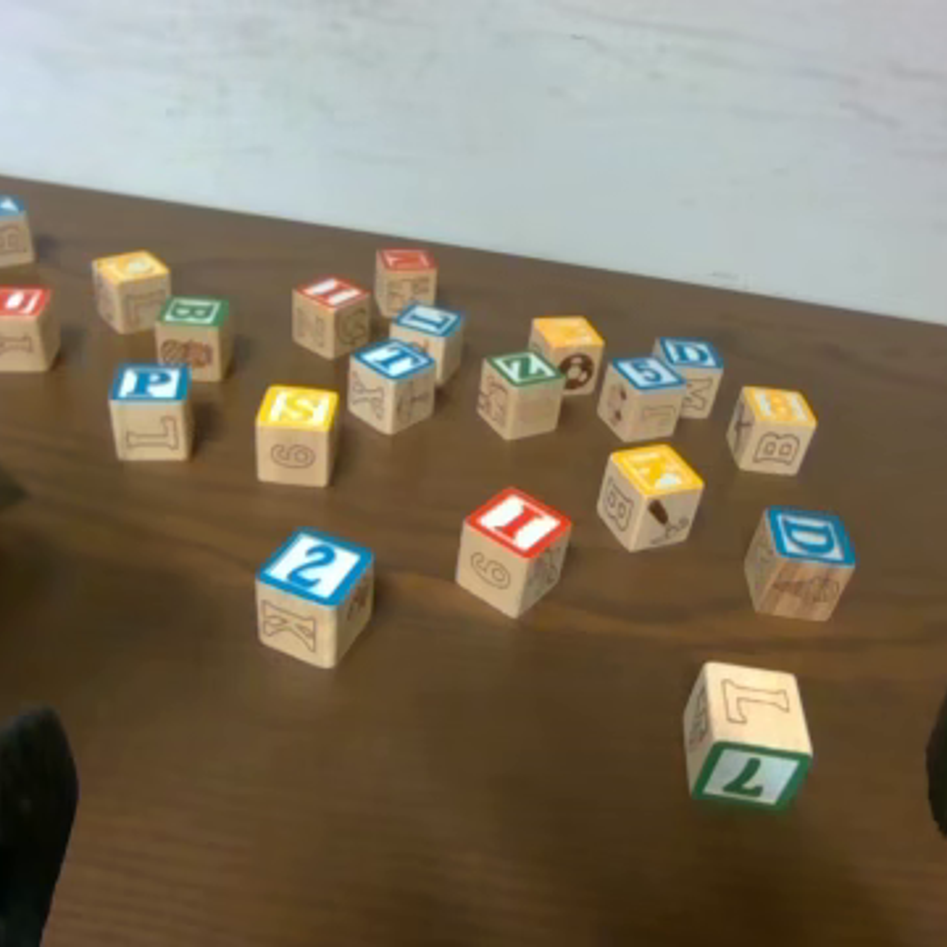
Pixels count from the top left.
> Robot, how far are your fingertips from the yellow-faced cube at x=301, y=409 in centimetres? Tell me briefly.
About 27.8 centimeters straight-line.
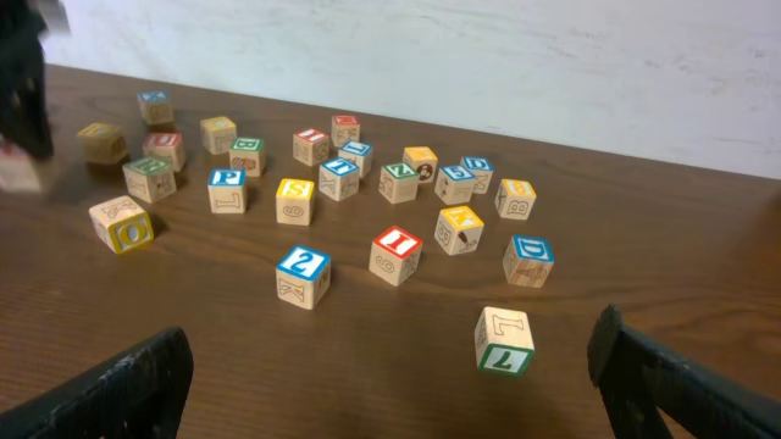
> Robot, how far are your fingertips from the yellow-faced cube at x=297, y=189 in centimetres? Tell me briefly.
About 27.8 centimeters straight-line.
